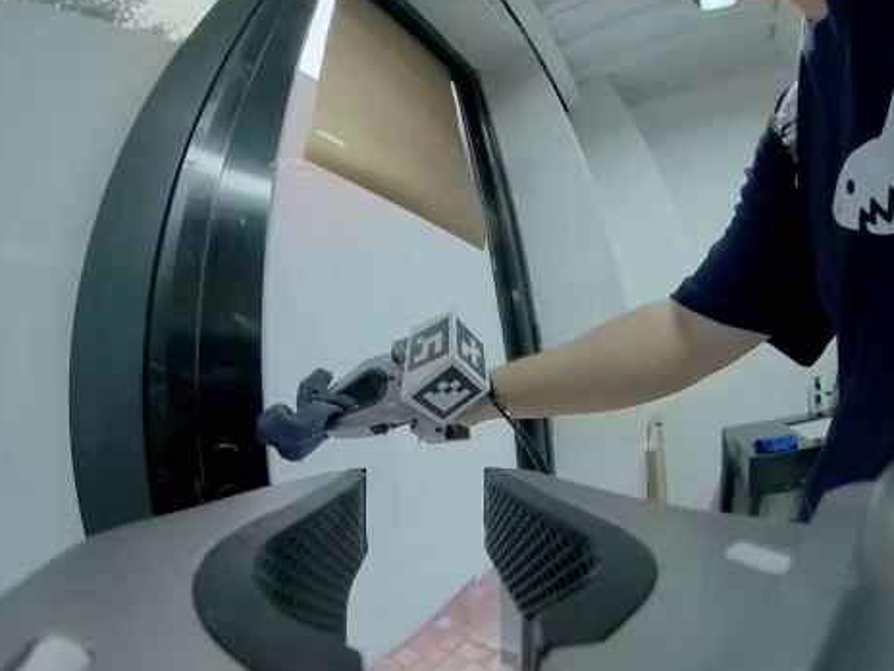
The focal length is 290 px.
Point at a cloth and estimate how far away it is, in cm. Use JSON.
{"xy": [301, 430], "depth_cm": 27.9}
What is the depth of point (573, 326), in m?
0.817
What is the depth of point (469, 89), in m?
1.097
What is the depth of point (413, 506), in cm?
45.8
